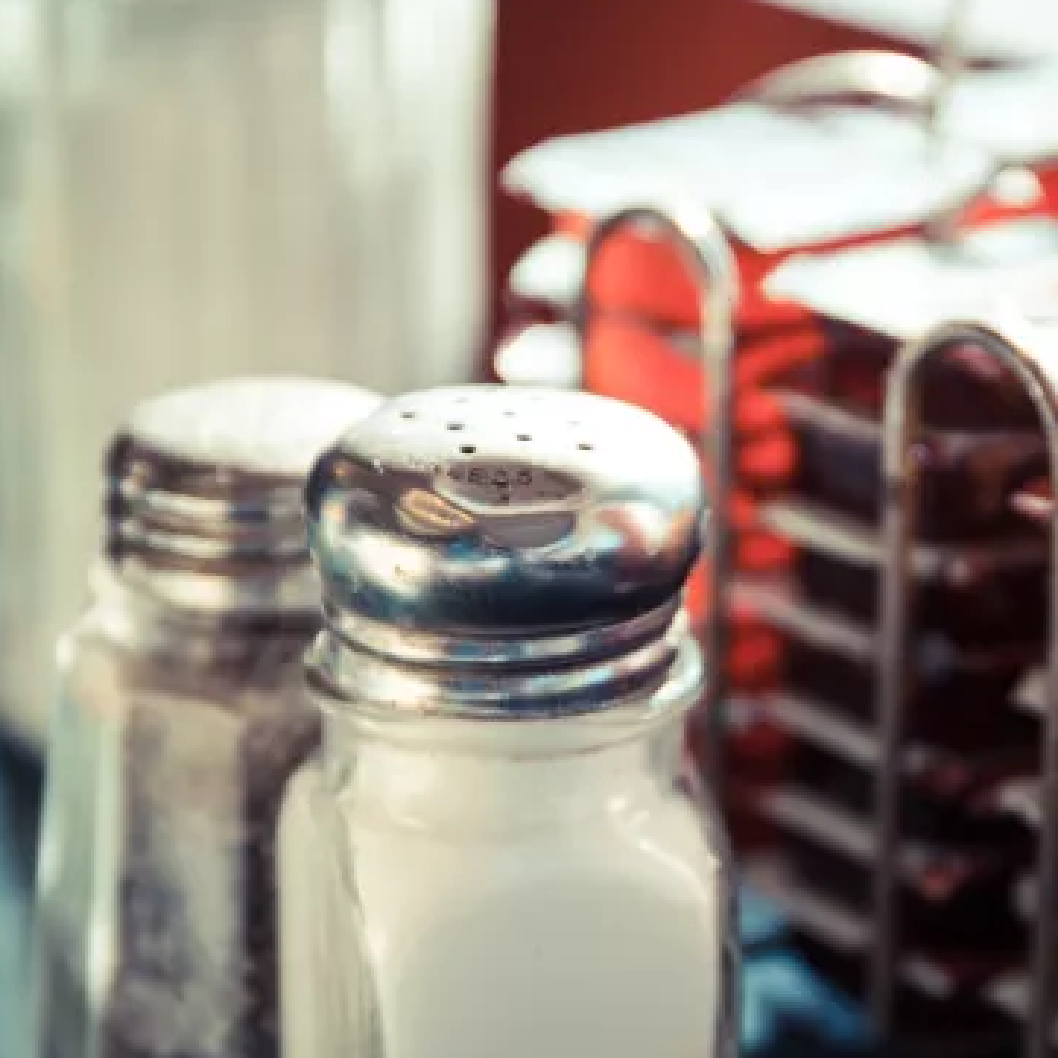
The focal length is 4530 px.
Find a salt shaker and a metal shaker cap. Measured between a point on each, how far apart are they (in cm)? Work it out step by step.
Salt shaker: at (507, 939), depth ≈ 44.5 cm
Metal shaker cap: at (504, 550), depth ≈ 42.2 cm
Difference across the image ≈ 3.7 cm
Depth difference = 44.5 - 42.2 = 2.3 cm
Distance = √(difference across the image² + depth difference²) = √(3.7² + 2.3²) = 4.4 cm
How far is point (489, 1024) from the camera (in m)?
0.45
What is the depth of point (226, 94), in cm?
56.8
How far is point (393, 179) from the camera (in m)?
0.59
